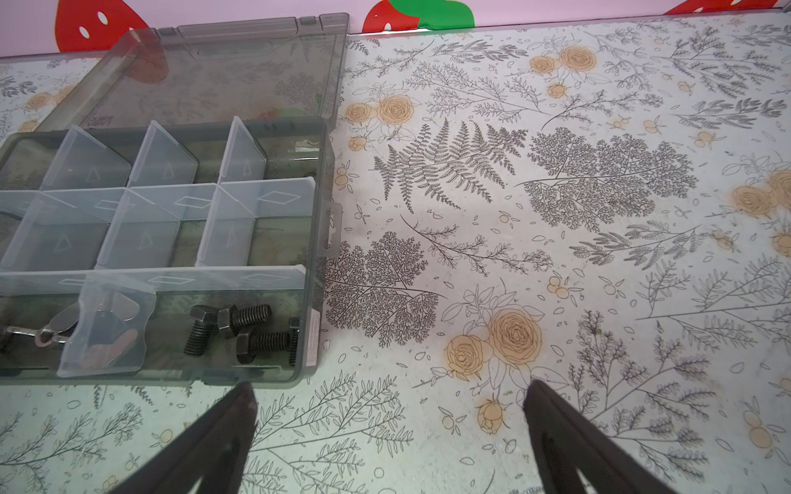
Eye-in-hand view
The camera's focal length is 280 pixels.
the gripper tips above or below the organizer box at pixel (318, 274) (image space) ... Below.
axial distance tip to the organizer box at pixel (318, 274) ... 11 centimetres.
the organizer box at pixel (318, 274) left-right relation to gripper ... Left.
